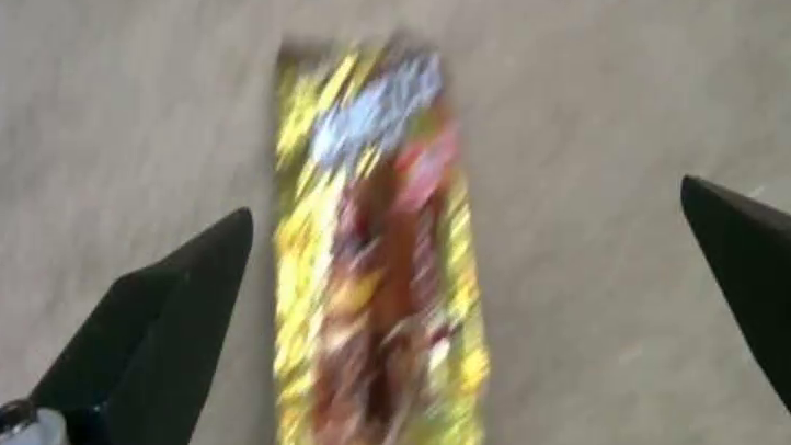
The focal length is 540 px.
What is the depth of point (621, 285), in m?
0.212
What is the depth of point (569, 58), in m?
0.255
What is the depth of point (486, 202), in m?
0.223
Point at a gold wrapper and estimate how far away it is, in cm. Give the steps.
Position in the image: (382, 285)
Opposite edges: (275, 289), (478, 289)
Size in the image = 478 - 275 = 203 px
Actual size ≈ 7.4 cm
Distance = focal length * actual size / size in the image = 540 * 7.4 / 203 = 19.7 cm
